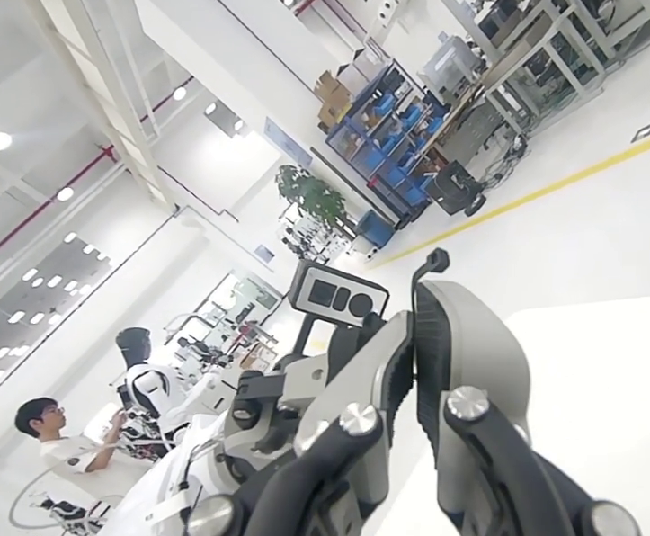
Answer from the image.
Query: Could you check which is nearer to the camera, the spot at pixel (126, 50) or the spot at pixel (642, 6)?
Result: the spot at pixel (642, 6)
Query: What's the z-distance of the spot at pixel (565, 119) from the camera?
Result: about 10.3 ft
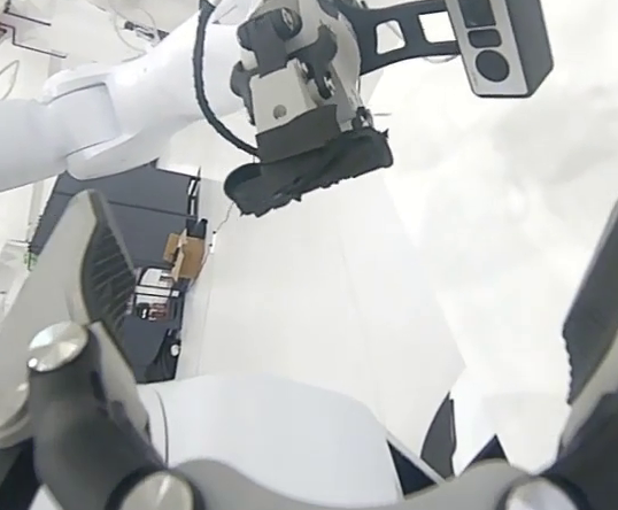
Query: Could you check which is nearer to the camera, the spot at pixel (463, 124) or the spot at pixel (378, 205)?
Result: the spot at pixel (463, 124)
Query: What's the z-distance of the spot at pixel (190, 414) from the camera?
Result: about 1.4 ft
